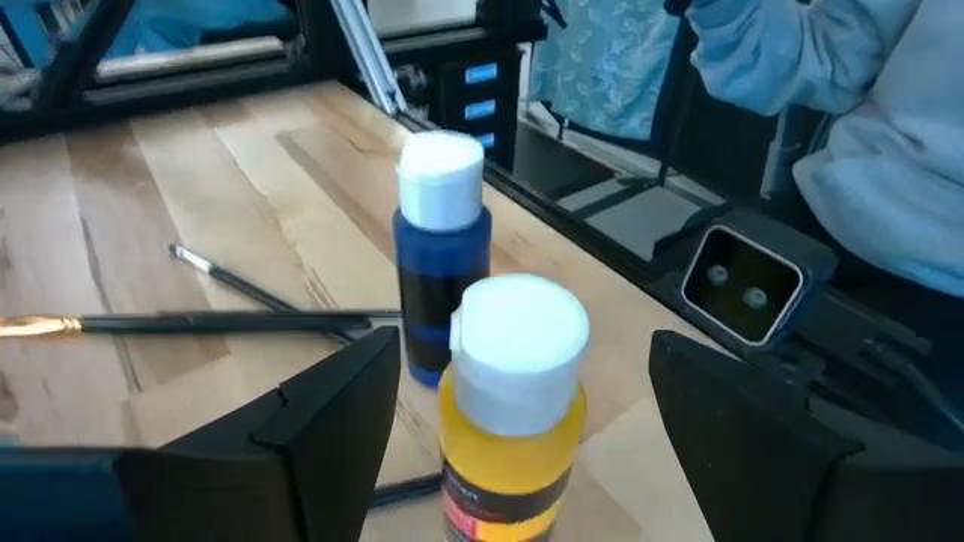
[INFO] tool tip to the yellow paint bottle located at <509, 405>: 2.0 centimetres
